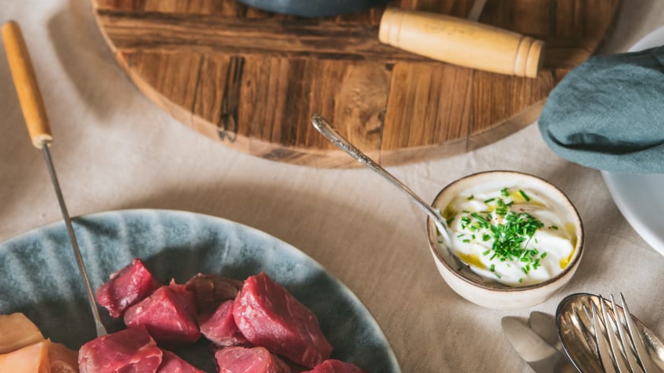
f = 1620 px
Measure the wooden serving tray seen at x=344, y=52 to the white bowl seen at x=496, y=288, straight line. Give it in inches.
Roughly 8.0in.
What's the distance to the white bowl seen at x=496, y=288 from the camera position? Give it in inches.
Roughly 33.9in.
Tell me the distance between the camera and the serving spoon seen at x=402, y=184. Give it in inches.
Roughly 35.8in.
